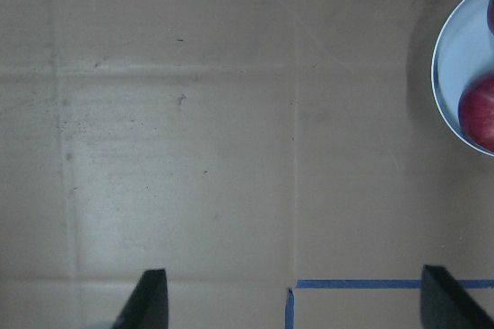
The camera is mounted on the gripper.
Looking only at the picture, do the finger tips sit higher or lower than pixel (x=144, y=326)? higher
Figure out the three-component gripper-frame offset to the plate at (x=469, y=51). right 0.197 m, then up 0.108 m, then forward 0.276 m
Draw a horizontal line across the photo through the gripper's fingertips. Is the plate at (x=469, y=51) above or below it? above
